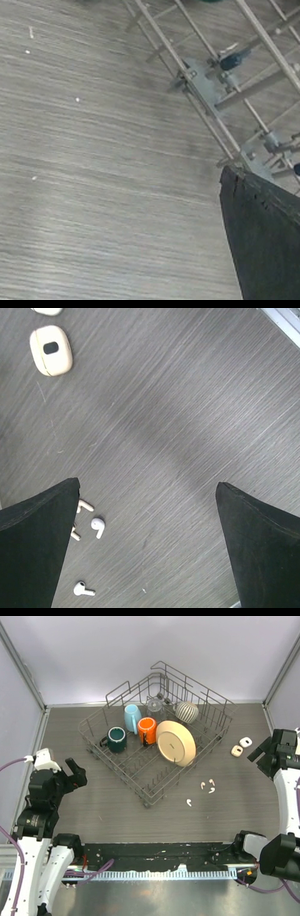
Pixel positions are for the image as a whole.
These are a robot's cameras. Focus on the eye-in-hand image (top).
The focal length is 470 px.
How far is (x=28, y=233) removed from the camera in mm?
341

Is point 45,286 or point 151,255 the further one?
point 151,255

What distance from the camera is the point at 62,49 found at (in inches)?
14.82

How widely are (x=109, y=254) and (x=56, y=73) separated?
14.7cm

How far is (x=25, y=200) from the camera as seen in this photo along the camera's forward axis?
34.4 cm

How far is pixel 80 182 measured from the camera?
363mm

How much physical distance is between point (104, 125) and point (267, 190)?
0.270 m

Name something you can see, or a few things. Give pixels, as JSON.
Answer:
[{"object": "wire dish rack", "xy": [190, 74]}]

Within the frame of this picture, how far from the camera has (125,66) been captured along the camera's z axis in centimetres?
39.7

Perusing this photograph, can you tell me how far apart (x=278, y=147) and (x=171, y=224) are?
0.348 ft

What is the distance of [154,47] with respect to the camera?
0.375 meters

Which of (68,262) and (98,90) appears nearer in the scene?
(68,262)

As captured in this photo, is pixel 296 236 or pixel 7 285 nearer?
pixel 296 236

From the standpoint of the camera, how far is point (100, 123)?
0.378 metres

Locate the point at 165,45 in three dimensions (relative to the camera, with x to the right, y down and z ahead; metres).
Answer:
(0.010, -0.073, 0.325)

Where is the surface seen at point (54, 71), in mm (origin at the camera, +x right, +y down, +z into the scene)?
(-77, -64, 370)

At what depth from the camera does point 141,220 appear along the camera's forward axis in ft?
1.240

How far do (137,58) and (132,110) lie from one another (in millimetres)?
47
